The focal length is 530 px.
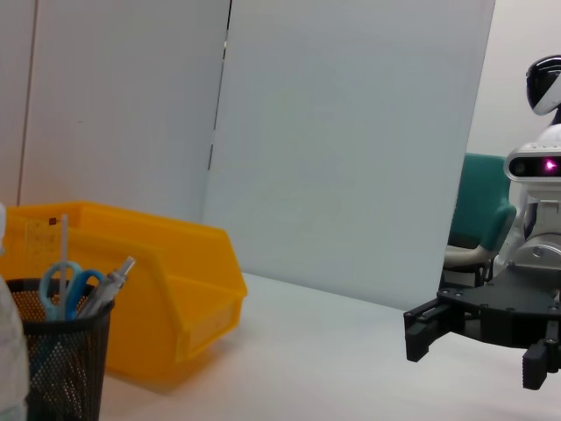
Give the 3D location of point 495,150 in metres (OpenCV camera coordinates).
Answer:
(0.974, -0.275, 2.372)

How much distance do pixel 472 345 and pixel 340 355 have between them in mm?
212

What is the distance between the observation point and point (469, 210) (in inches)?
68.96

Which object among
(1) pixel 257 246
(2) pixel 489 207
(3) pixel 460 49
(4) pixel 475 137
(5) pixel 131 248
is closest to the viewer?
(5) pixel 131 248

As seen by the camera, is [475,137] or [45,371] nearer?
[45,371]

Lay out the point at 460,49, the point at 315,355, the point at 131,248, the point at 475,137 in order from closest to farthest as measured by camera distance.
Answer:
1. the point at 131,248
2. the point at 315,355
3. the point at 460,49
4. the point at 475,137

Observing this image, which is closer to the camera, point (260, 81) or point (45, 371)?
point (45, 371)

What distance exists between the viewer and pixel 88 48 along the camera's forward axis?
579 millimetres

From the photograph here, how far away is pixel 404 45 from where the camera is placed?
2.605ft

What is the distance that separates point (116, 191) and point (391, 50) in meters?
0.448

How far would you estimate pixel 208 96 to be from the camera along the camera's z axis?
85.5 cm

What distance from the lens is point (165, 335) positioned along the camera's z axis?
44.0 centimetres

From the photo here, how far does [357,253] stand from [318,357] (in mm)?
292

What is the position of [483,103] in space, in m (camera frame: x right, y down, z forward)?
(0.919, -0.480, 2.372)

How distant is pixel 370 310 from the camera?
30.69 inches

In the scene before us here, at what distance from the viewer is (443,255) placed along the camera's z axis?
80.6 centimetres

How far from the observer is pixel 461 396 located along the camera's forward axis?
536 millimetres

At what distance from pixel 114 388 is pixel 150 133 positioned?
37.9cm

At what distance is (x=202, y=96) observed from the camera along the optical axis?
32.93 inches

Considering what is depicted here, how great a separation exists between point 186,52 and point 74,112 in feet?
0.794

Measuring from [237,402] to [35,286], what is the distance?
192 millimetres

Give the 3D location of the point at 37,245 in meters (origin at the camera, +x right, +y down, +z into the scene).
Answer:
(-0.208, 0.029, 0.473)

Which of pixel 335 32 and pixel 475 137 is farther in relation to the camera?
pixel 475 137
